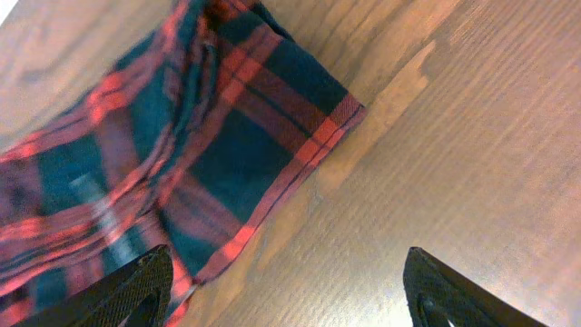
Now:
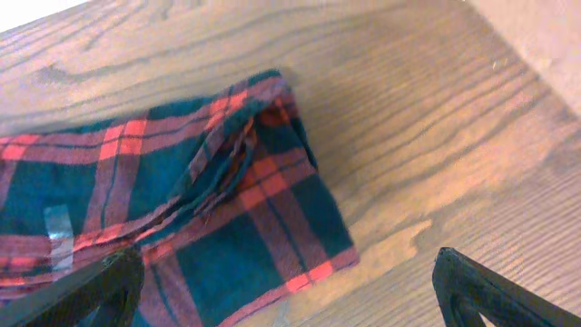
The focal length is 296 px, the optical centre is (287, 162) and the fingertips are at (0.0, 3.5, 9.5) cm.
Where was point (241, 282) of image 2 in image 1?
[252, 170]
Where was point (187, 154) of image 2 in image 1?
[159, 82]
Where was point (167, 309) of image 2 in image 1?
[201, 218]
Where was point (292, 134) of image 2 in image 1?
[251, 15]
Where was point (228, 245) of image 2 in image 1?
[228, 142]
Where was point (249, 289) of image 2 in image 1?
[263, 174]
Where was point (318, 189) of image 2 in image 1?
[290, 51]
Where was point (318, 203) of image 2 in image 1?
[294, 64]
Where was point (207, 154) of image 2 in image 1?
[177, 73]
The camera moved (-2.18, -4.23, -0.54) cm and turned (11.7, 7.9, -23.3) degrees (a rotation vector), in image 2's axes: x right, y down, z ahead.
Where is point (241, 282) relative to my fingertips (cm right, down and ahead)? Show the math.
In image 1: (252, 170)
Lens distortion: small
Corrected for the turn = (252, 170) rotated by (-11.7, -7.9, 23.3) degrees = (197, 207)
Disparity in y = 207 - 282 = -75 px
Pixels from centre = 207 - 162 = 45 px
Depth = (focal length * move down - pixels from centre * move ahead) / disparity = (296 * (-4.23) - 45 * (-0.54)) / (-75) = (-1252.08 - (-24.3)) / (-75) = -1227.78 / (-75) = 16.4 cm
Right of the camera = (x - centre x) * depth / focal length = (241 - 287) * 16.4 / 296 = -2.5 cm
Down from the camera = (y - centre y) * depth / focal length = (282 - 162) * 16.4 / 296 = 6.6 cm
Offset = (right, down, depth) - fingertips = (-2.5, 6.6, 16.4) - (0.0, 3.5, 9.5) = (-2.5, 3.1, 6.9) cm
If I closed now, would that point be between the fingertips? no
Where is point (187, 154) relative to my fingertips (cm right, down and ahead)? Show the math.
In image 1: (159, 82)
Lens distortion: small
Corrected for the turn = (159, 82) rotated by (-11.7, -7.9, 23.3) degrees = (148, 88)
Disparity in y = 88 - 154 = -66 px
Pixels from centre = 88 - 162 = -74 px
Depth = (focal length * move down - pixels from centre * move ahead) / disparity = (296 * (-4.23) - (-74) * (-0.54)) / (-66) = (-1252.08 - 39.96) / (-66) = -1292.04 / (-66) = 19.6 cm
Right of the camera = (x - centre x) * depth / focal length = (187 - 287) * 19.6 / 296 = -6.6 cm
Down from the camera = (y - centre y) * depth / focal length = (154 - 162) * 19.6 / 296 = -0.5 cm
Offset = (right, down, depth) - fingertips = (-6.6, -0.5, 19.6) - (0.0, 3.5, 9.5) = (-6.6, -4.0, 10.1) cm
If I closed now, would that point be between the fingertips? no
